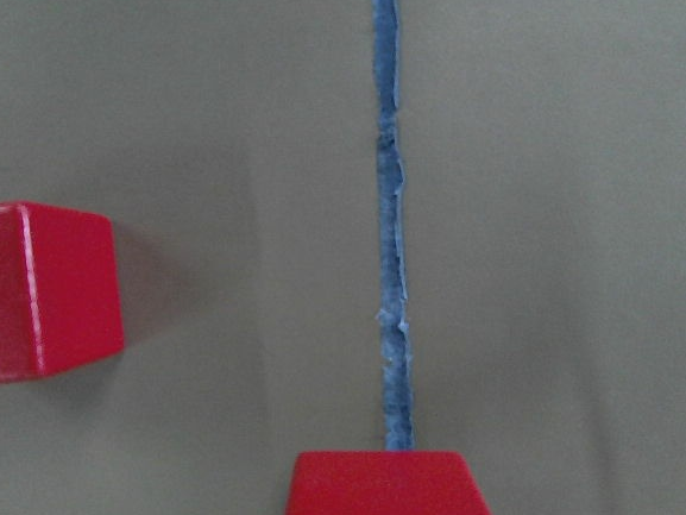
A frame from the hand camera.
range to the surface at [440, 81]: 18.9 cm
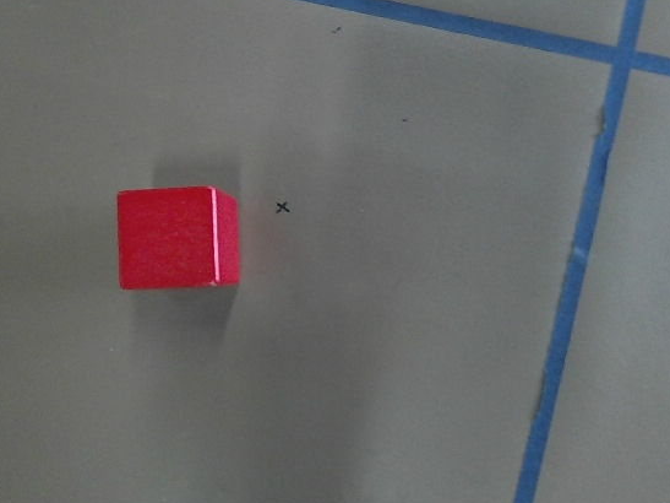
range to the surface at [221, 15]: 32.7 cm
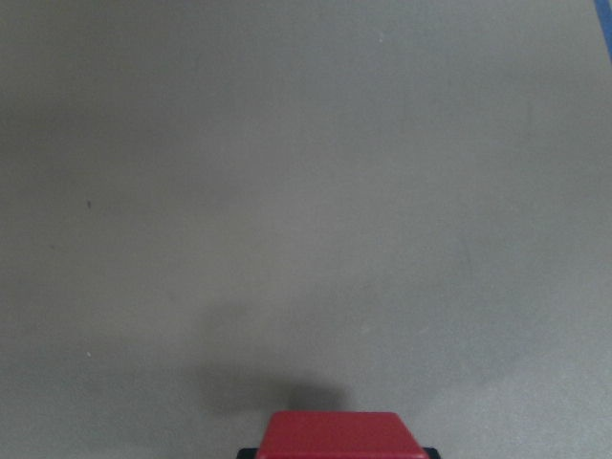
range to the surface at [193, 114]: 20.8 cm
